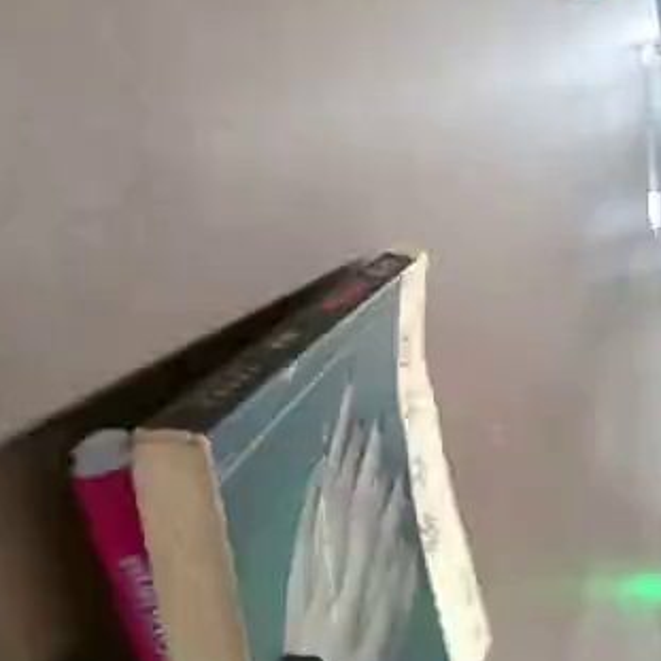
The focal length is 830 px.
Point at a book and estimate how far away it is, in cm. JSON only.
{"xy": [103, 477], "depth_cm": 16.6}
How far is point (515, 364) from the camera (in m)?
0.480
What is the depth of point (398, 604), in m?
0.247
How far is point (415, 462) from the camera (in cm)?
28.2
